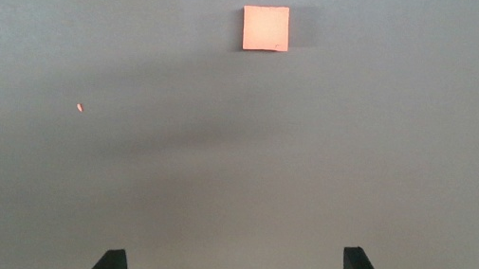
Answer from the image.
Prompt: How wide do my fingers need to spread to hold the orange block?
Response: Best guess: 6.6 cm.

